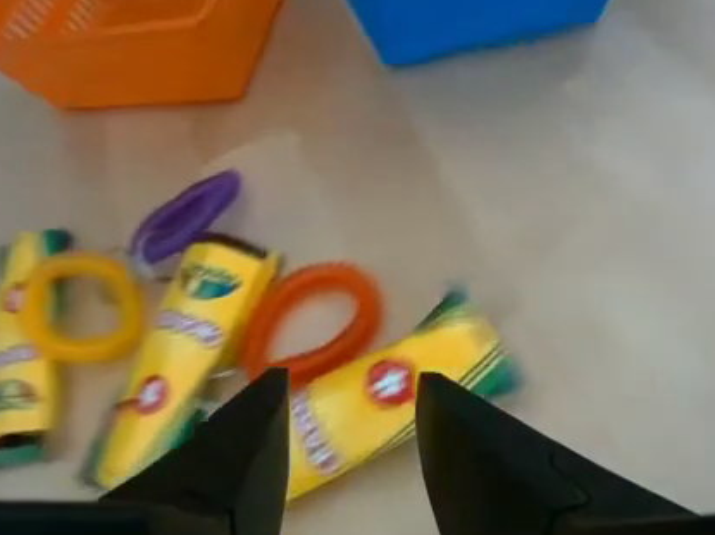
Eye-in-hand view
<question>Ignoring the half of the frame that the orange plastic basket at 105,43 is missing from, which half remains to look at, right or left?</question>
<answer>left</answer>
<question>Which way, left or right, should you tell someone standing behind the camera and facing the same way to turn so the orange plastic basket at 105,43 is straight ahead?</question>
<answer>left</answer>
